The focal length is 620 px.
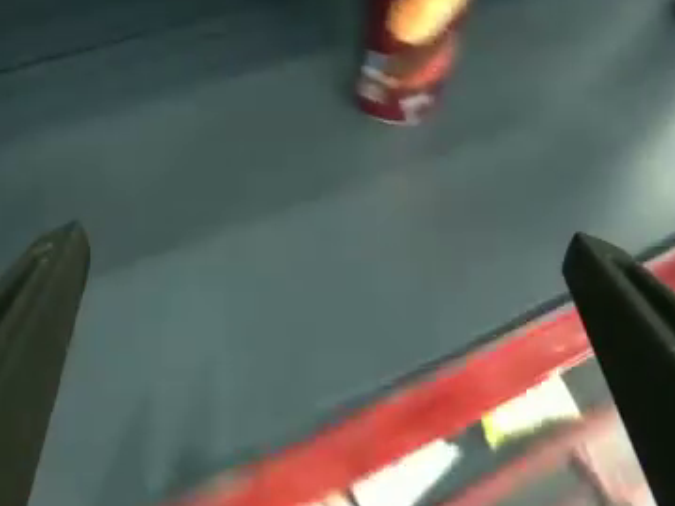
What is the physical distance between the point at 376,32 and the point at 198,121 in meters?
0.139

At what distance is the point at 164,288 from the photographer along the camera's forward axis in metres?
0.345

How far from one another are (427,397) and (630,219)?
19.5 centimetres

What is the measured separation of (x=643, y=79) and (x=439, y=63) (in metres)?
0.203

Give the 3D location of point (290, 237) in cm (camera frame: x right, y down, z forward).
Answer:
(-3.0, -0.9, 38.0)

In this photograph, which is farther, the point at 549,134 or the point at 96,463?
the point at 549,134

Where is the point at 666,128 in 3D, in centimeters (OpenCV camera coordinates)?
(24.1, -9.1, 48.5)

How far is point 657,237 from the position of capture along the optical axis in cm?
40.7

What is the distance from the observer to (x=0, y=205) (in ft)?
1.229

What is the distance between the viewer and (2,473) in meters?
0.083

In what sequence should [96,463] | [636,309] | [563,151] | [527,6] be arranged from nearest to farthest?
[636,309]
[96,463]
[563,151]
[527,6]

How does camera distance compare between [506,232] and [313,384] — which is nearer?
[313,384]

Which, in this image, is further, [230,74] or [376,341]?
[230,74]

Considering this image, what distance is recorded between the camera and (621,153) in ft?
1.513

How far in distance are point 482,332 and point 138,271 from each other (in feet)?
0.647

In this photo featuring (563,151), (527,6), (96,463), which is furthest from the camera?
(527,6)

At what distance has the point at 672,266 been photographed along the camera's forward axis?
0.396 metres

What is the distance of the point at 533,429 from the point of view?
754 millimetres

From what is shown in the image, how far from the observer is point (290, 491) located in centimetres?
29.2

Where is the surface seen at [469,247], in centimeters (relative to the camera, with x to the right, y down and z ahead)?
(7.9, -0.3, 38.8)

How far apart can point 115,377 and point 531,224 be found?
0.876 ft

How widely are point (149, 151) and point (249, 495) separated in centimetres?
24.7

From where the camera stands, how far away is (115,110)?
17.63 inches
